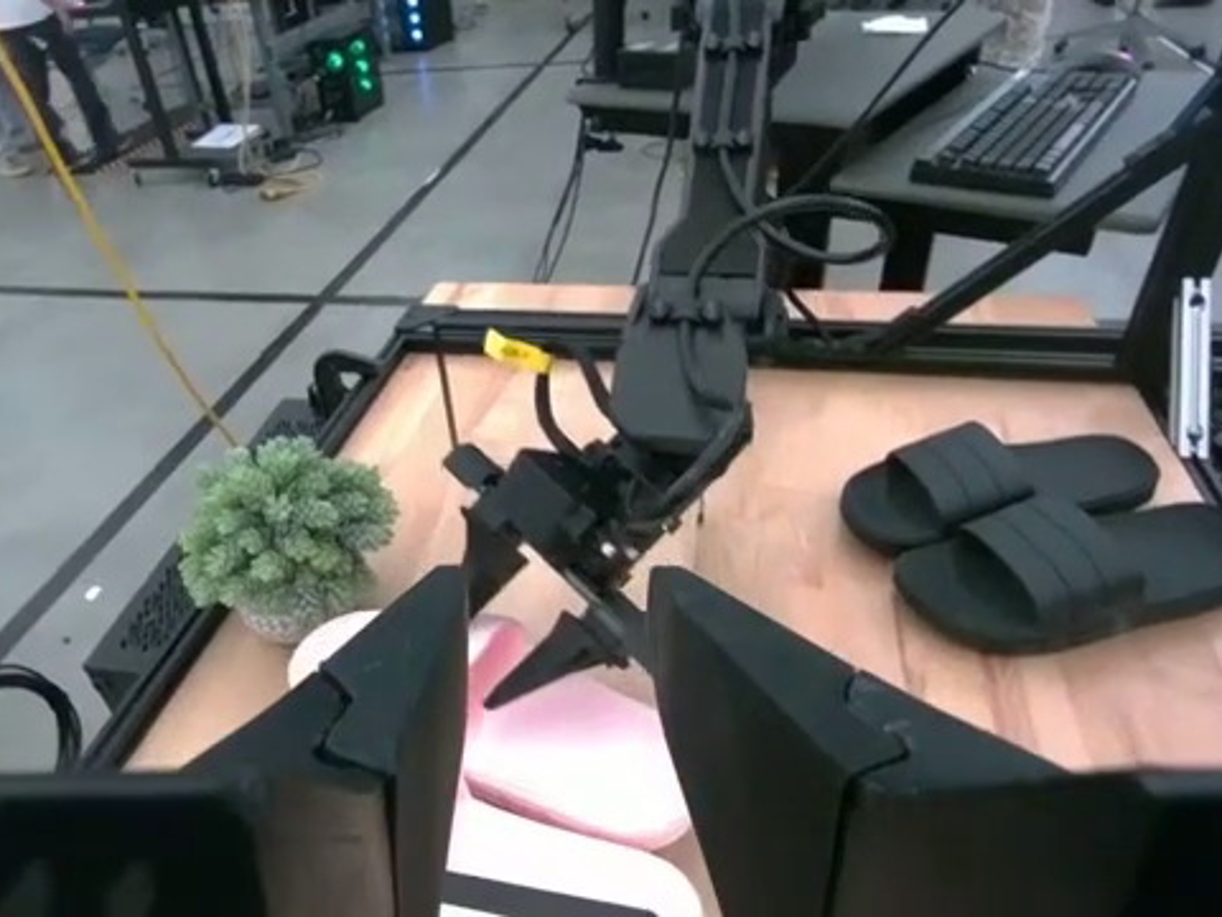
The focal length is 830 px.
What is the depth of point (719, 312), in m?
0.37
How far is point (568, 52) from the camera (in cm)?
566.8
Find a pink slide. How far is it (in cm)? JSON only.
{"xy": [576, 734], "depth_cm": 44.4}
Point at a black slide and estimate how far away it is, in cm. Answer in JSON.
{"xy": [1052, 576], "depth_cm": 51.4}
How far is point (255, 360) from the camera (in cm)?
282.2
